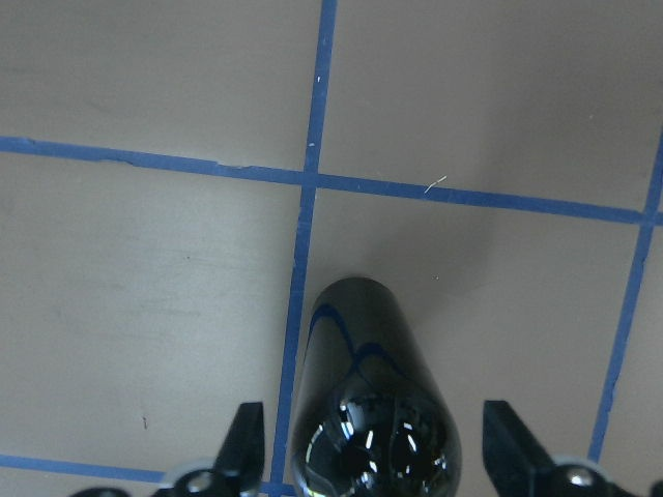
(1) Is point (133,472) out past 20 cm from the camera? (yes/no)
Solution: Yes
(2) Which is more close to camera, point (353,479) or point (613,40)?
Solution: point (353,479)
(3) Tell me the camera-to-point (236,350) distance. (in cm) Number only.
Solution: 35.2
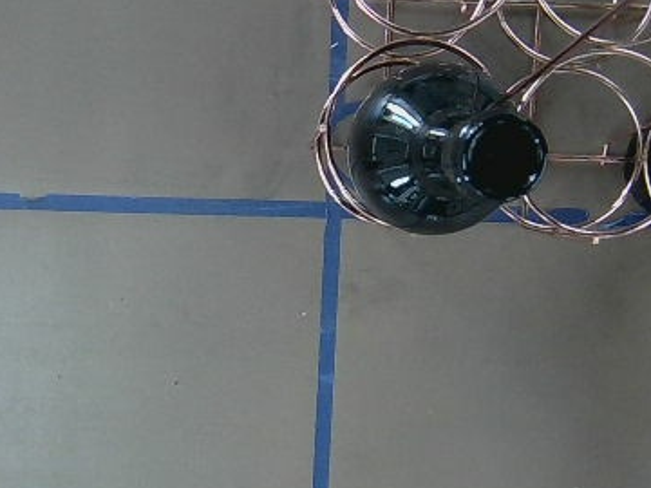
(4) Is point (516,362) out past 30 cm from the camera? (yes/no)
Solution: Yes
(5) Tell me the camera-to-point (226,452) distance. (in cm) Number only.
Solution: 51.5
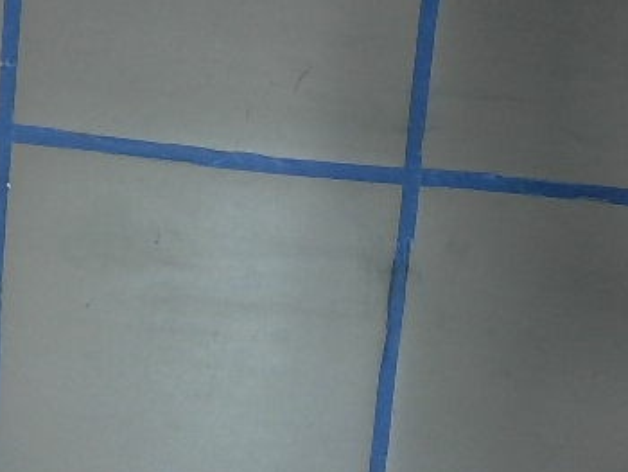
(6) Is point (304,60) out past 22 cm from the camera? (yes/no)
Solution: Yes
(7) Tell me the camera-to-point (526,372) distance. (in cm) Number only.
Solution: 50.4
